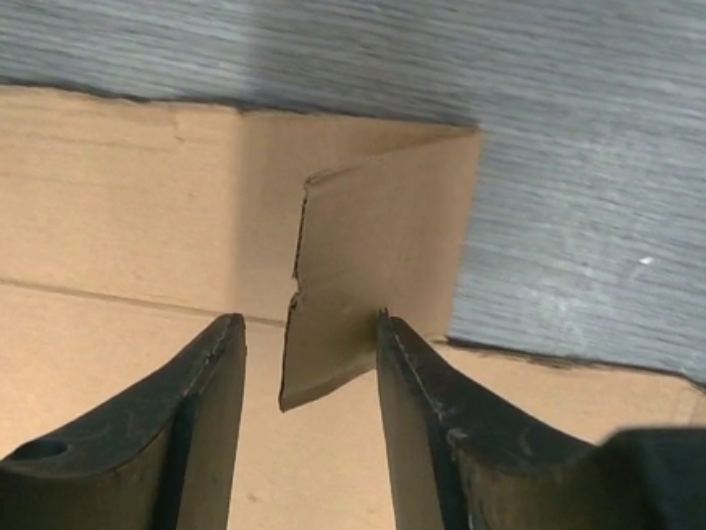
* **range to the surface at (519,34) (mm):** 145
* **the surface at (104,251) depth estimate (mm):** 176
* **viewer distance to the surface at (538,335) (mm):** 174
